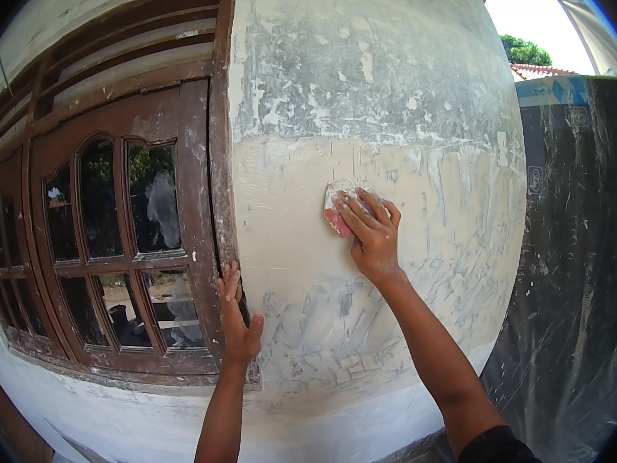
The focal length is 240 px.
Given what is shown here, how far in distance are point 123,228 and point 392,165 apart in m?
0.523

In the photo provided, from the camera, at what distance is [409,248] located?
0.453m

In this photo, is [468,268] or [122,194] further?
[468,268]

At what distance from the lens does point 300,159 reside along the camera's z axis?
14.51 inches

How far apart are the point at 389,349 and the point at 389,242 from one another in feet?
1.029

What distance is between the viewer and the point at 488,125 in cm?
46.1

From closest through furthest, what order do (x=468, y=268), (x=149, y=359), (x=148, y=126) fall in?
(x=148, y=126), (x=149, y=359), (x=468, y=268)

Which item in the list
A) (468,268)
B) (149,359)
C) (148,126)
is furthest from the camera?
(468,268)

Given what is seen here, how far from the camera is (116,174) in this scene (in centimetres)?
32.7

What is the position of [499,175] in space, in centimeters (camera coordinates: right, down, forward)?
(54.6, -16.3, 50.0)

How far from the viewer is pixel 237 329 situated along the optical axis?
0.352 metres

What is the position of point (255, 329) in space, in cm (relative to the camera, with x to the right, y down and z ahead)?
(-8.3, 15.5, 34.5)

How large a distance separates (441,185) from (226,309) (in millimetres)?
492

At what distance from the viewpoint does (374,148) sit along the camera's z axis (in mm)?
398

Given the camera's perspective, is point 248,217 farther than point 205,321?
No

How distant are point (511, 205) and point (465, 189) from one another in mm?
277

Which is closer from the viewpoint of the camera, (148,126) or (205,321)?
(148,126)

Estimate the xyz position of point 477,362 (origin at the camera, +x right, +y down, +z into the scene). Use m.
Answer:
(0.691, 0.526, 0.666)

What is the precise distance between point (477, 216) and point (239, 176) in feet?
1.838

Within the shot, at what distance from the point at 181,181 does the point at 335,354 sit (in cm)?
45.8

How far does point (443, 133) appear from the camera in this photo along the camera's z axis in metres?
0.428

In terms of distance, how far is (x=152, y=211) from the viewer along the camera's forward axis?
36.9 centimetres

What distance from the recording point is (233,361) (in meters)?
0.351
